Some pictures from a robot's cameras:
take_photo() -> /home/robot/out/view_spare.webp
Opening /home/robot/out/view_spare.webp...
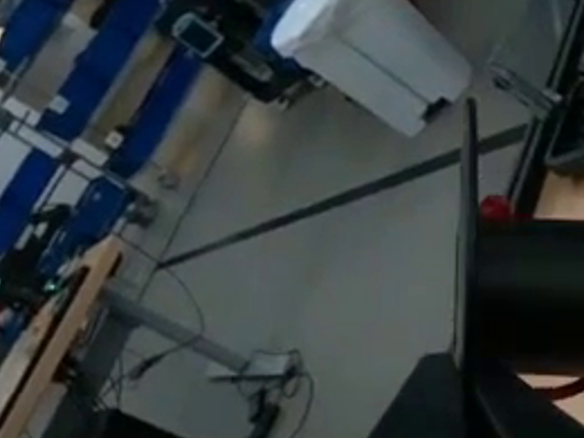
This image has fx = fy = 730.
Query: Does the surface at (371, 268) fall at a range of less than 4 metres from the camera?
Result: yes
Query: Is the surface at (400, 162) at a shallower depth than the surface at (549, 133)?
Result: no
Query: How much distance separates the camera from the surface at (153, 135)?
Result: 4.95 metres
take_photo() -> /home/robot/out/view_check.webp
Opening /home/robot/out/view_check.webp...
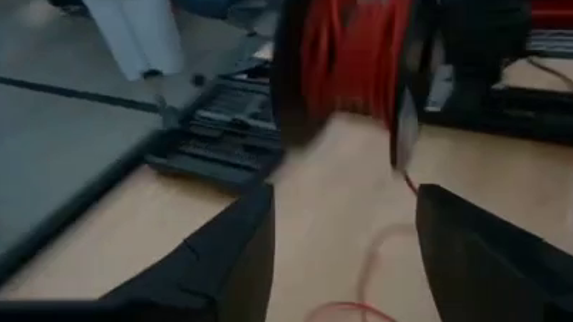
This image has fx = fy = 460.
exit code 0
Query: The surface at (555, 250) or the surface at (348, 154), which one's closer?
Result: the surface at (555, 250)
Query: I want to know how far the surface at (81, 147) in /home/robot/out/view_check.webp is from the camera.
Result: 2.20 metres
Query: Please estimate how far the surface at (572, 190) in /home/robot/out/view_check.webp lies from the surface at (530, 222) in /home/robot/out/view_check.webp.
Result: 0.06 metres
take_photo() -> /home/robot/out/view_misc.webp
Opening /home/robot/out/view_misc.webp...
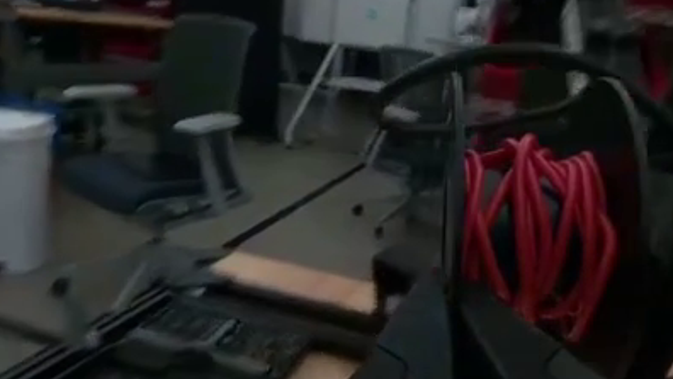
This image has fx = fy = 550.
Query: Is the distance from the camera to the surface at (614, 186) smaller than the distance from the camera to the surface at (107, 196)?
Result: yes
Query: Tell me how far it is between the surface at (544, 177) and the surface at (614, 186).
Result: 0.02 metres
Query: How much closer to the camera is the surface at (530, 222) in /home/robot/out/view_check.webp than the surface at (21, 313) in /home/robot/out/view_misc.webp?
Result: 1.65 metres
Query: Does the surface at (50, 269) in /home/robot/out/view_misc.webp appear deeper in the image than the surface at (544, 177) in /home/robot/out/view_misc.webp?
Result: yes
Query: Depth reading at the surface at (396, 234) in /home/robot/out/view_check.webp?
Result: 0.43 metres
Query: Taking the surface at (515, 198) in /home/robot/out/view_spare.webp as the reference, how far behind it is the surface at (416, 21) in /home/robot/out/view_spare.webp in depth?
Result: 2.00 metres
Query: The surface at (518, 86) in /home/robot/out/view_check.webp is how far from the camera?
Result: 0.54 metres
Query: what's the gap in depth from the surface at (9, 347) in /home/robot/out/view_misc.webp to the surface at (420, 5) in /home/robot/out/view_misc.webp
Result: 2.55 metres
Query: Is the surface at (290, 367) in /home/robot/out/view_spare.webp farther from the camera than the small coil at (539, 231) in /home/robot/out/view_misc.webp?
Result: yes
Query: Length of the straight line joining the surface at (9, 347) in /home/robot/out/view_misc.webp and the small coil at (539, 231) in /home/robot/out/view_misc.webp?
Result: 2.09 metres
